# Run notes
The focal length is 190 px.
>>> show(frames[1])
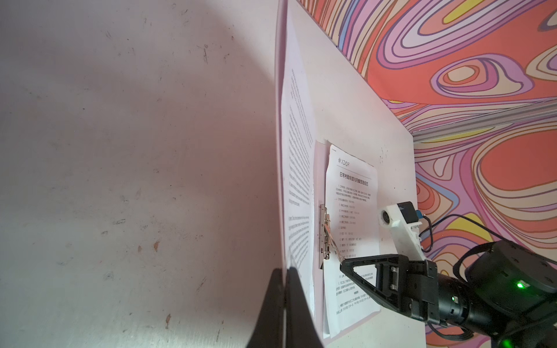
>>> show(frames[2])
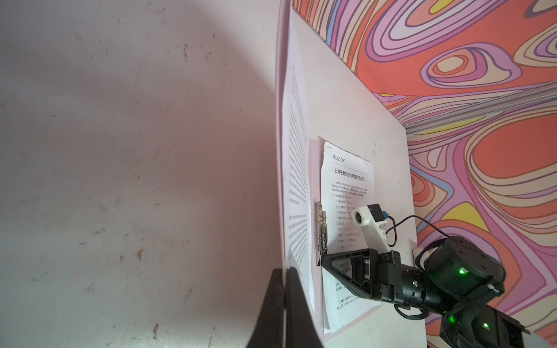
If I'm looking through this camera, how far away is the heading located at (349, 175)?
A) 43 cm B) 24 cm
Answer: A
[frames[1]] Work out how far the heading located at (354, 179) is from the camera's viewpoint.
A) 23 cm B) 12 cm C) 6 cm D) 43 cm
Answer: D
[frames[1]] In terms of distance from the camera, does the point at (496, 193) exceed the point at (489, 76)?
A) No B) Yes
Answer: B
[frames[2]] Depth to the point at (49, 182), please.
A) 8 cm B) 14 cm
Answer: B
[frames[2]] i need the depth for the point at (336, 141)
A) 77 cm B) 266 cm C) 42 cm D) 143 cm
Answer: C
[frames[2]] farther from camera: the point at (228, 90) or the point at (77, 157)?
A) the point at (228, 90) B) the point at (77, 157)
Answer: A
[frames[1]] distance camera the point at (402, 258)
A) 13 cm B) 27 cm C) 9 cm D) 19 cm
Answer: B
